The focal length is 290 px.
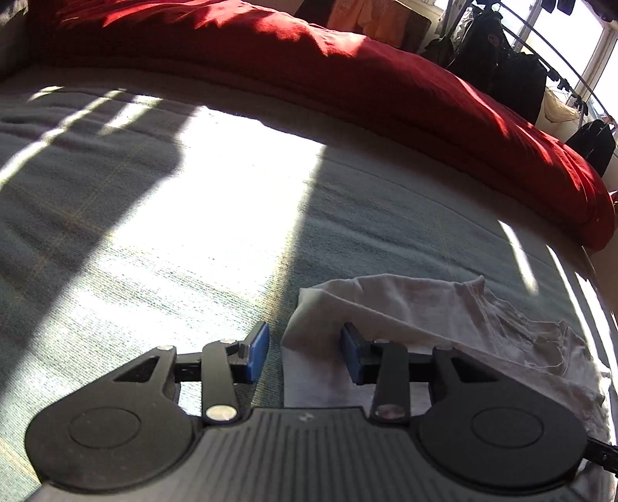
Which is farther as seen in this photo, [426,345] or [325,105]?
[325,105]

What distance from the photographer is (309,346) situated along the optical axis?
0.504ft

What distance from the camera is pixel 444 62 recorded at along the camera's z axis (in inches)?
41.15

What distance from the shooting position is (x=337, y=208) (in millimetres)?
257

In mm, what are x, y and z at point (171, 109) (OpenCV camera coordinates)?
(-165, -186, 294)

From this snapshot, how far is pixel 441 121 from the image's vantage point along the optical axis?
16.04 inches

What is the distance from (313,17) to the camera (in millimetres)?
1023

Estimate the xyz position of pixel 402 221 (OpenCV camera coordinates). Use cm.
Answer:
(9.7, -3.7, 27.5)

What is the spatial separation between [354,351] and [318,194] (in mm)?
176

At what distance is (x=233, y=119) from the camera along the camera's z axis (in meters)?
0.314

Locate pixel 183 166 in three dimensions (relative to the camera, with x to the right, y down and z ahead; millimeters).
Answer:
(-107, -82, 230)

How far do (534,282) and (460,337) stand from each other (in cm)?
21.6

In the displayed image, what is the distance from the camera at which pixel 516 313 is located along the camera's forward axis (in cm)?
23.2

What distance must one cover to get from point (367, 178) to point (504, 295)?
20.0cm

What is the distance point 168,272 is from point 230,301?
0.141 ft

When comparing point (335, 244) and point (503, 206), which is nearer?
point (335, 244)

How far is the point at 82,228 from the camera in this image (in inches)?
6.15

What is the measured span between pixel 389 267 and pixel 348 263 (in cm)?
3.7

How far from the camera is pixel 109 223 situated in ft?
0.550

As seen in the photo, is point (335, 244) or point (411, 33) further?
point (411, 33)

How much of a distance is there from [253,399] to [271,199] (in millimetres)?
160

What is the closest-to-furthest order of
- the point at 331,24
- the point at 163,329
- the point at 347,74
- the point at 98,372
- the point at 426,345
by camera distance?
the point at 98,372 → the point at 163,329 → the point at 426,345 → the point at 347,74 → the point at 331,24

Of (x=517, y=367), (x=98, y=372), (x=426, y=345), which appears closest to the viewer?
(x=98, y=372)
